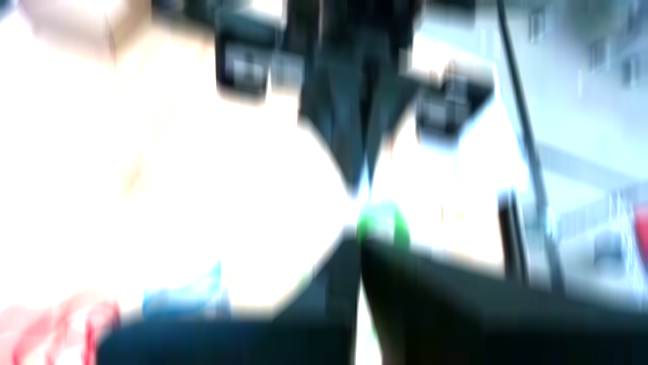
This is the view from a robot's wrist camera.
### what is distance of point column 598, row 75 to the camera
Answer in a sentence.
The depth at point column 598, row 75 is 99.4 inches.

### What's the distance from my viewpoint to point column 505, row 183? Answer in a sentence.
Seen from the camera, point column 505, row 183 lies at a depth of 16.8 inches.

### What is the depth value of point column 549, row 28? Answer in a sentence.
Point column 549, row 28 lies at roughly 105.4 inches from the camera.

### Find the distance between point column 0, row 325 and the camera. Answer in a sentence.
Judging by eye, point column 0, row 325 is 10.7 inches from the camera.

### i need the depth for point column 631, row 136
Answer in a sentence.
The distance from the camera to point column 631, row 136 is 86.6 inches.

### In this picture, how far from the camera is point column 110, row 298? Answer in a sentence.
Along the camera's viewing axis, point column 110, row 298 is 11.9 inches out.

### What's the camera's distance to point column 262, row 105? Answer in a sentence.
The estimated depth of point column 262, row 105 from the camera is 18.3 inches.

